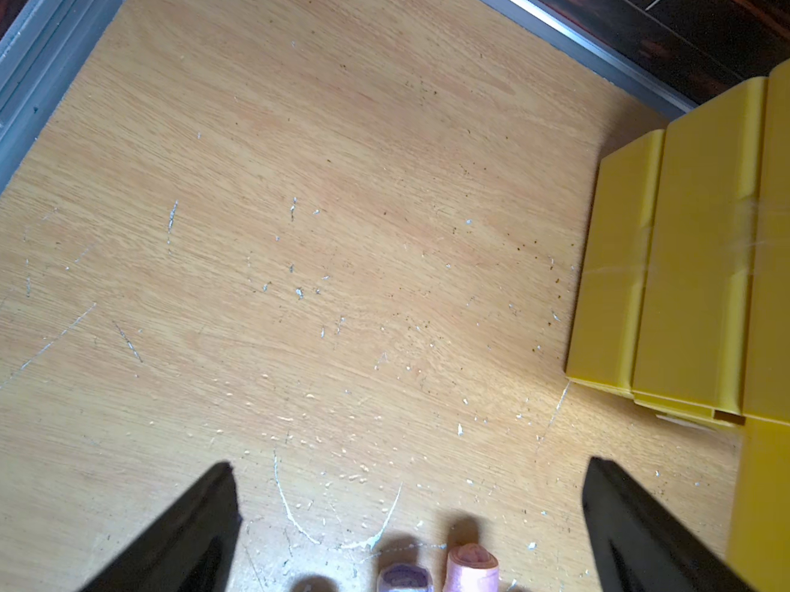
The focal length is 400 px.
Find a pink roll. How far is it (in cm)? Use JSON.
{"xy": [473, 566], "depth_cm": 28.6}
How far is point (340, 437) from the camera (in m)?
0.304
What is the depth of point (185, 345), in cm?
28.5
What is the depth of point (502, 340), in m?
0.350
